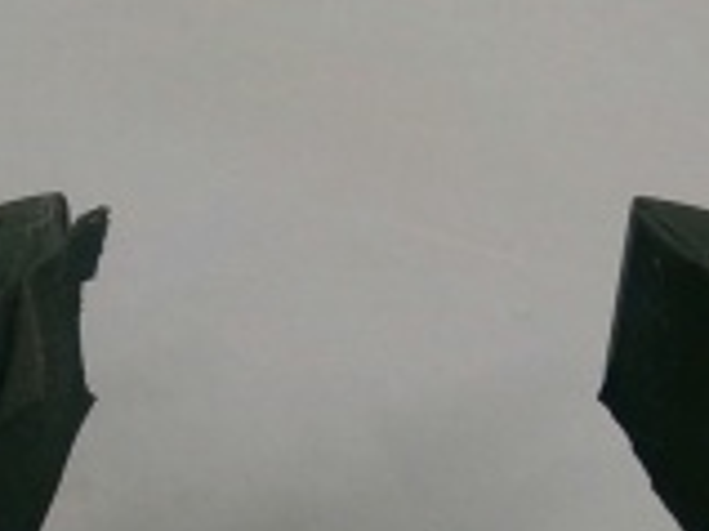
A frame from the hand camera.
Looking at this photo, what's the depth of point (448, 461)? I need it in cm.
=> 15.4cm
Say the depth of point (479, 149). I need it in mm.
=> 209mm
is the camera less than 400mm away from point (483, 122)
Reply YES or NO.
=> YES
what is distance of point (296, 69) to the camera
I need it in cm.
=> 21.8cm
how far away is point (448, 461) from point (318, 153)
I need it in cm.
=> 7.4cm
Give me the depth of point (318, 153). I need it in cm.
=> 20.0cm
